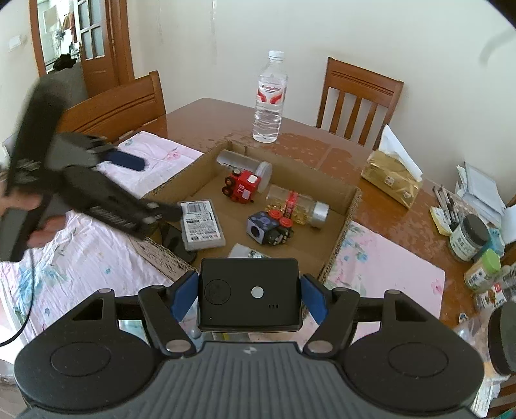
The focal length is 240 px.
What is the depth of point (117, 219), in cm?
16.1
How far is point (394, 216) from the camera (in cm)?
41.6
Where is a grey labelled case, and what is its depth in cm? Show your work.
Location: (202, 224)
Edges: (181, 227), (218, 222)
Size in the image = √((218 - 181)² + (227 - 222)²) = 37 px
Real size ≈ 5.3 cm
Depth = focal length × real size / size in the image = 240 × 5.3 / 37 = 34.4 cm
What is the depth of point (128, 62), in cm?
149.4
